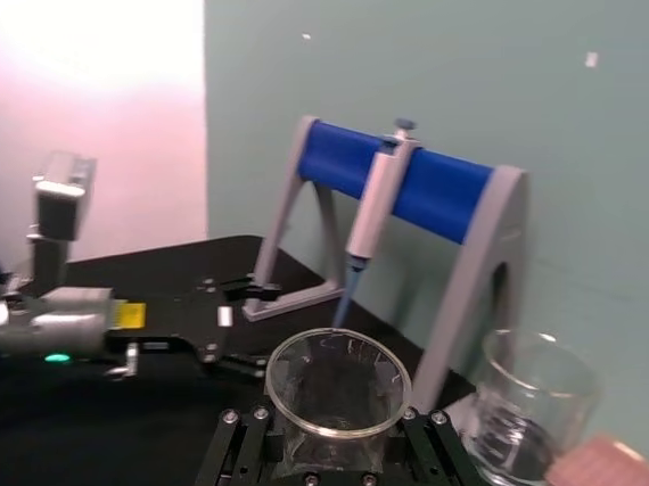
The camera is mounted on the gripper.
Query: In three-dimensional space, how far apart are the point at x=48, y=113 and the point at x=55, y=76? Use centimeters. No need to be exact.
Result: That's roughly 7 cm.
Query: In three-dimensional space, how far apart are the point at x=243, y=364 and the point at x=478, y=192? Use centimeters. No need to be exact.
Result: That's roughly 24 cm.
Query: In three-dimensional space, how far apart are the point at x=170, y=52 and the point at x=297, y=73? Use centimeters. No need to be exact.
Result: That's roughly 39 cm.
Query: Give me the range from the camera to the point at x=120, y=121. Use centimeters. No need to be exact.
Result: The point at x=120, y=121 sits about 94 cm away.
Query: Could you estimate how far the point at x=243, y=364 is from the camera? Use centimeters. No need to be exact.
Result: Roughly 36 cm.
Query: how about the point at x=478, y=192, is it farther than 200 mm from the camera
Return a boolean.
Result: true
